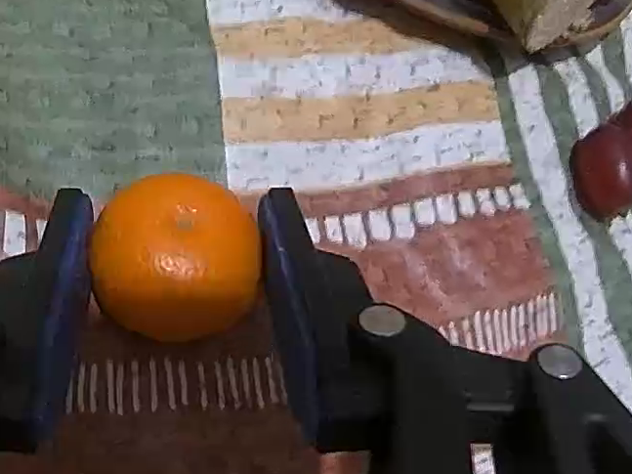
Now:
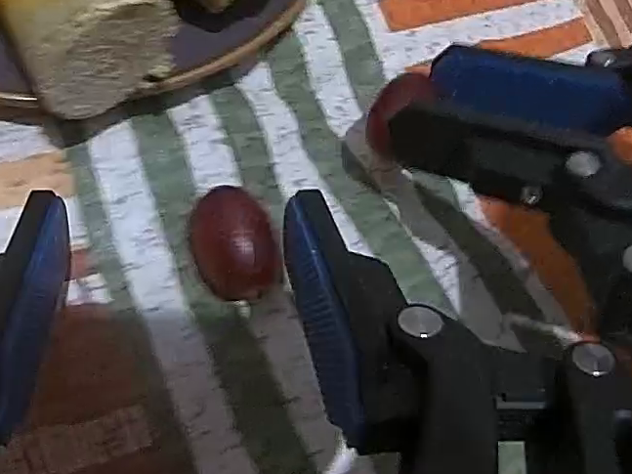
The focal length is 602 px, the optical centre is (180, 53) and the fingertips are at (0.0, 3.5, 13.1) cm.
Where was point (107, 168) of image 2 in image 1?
[522, 100]
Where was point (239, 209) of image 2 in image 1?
[620, 147]
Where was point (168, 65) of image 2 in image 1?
[584, 21]
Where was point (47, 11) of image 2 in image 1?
out of view
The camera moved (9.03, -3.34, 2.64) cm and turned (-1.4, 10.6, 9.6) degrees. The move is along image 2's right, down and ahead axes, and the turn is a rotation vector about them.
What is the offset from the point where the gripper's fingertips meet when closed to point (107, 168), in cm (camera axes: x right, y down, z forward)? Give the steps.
Same point in image 1: (522, 100)
Lens distortion: too large to triangulate
Depth ≈ 14.9 cm
Right of the camera = (x − centre x) × depth ÷ focal length = (107 − 180) × 14.9 ÷ 602 = -1.8 cm
Down from the camera = (y − centre y) × depth ÷ focal length = (168 − 53) × 14.9 ÷ 602 = 2.8 cm
From the fingertips = (right, down, depth) − fingertips = (-1.8, 2.8, 14.9) − (0.0, 3.5, 13.1) = (-1.8, -0.7, 1.8) cm
Would closing now pinch that exact spot? no
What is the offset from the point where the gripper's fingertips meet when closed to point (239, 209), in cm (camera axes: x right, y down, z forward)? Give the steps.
Same point in image 1: (620, 147)
Lens distortion: too large to triangulate
Depth ≈ 13.5 cm
Right of the camera = (x − centre x) × depth ÷ focal length = (239 − 180) × 13.5 ÷ 602 = 1.3 cm
Down from the camera = (y − centre y) × depth ÷ focal length = (209 − 53) × 13.5 ÷ 602 = 3.5 cm
From the fingertips = (right, down, depth) − fingertips = (1.3, 3.5, 13.5) − (0.0, 3.5, 13.1) = (1.3, 0.0, 0.4) cm
Would closing now pinch that exact spot? yes
